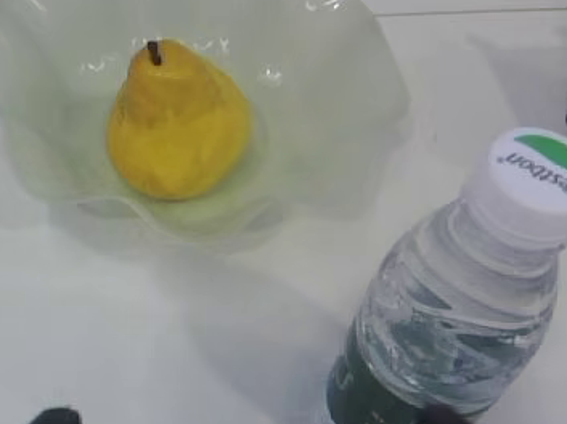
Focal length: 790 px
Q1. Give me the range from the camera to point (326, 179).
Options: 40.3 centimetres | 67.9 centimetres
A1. 40.3 centimetres

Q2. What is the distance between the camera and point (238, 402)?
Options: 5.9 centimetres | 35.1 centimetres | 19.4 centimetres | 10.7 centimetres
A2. 35.1 centimetres

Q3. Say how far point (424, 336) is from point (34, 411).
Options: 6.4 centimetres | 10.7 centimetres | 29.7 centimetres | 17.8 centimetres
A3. 17.8 centimetres

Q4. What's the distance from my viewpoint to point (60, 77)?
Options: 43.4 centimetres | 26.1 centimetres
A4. 43.4 centimetres

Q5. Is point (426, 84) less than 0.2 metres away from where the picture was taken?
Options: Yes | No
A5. No

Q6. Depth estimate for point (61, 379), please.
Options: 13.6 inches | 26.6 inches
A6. 13.6 inches

